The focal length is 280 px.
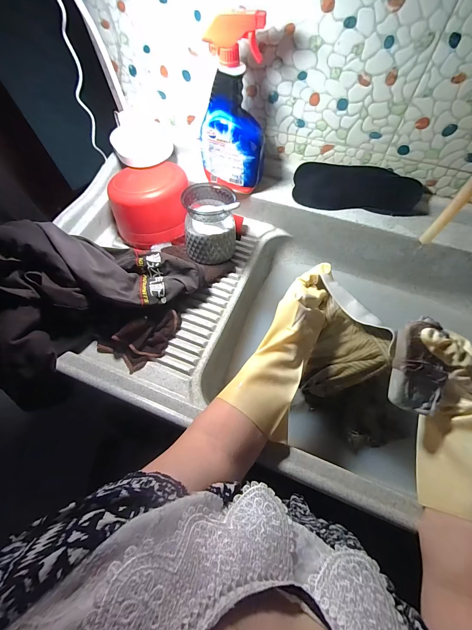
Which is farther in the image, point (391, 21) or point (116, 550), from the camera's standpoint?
point (391, 21)

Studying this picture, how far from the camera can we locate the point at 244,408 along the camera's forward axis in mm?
367

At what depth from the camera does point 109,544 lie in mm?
169

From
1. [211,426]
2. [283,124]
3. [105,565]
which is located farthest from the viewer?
[283,124]

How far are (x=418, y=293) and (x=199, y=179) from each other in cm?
58.5

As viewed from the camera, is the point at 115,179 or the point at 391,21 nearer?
the point at 391,21

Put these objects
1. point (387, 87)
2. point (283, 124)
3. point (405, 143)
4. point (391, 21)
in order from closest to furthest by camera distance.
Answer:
1. point (391, 21)
2. point (387, 87)
3. point (405, 143)
4. point (283, 124)

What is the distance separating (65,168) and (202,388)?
4.030 ft

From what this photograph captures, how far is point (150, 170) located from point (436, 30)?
0.497 meters

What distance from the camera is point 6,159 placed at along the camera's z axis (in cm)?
101.2

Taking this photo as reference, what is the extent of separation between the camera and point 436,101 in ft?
1.407

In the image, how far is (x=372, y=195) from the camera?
0.570 m

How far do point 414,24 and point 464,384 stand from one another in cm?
46.8

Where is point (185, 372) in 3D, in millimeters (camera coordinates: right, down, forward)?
(-85, 96, 476)

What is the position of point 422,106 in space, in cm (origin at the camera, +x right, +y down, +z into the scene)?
(29.2, -32.5, 44.1)

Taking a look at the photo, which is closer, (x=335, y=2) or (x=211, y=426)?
(x=211, y=426)

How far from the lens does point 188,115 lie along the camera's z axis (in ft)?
1.977

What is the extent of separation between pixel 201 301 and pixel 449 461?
43.9 cm

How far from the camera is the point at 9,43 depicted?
1105 millimetres

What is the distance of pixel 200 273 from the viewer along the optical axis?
1.700 feet

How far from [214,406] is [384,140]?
21.21 inches

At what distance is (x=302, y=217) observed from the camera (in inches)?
23.84

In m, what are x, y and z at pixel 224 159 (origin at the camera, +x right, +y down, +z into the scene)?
(-0.022, -0.308, 0.559)
